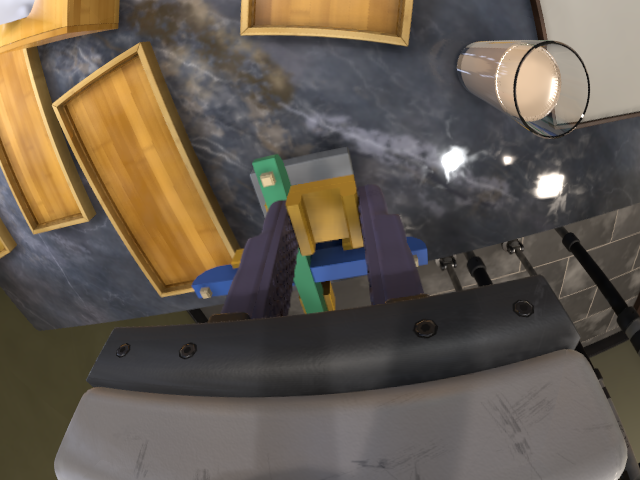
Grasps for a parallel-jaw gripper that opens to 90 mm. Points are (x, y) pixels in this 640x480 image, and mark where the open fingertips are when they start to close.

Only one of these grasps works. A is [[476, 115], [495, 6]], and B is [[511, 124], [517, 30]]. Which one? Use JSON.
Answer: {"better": "B", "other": "slips"}

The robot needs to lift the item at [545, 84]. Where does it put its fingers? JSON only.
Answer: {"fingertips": [[503, 122], [520, 30]]}

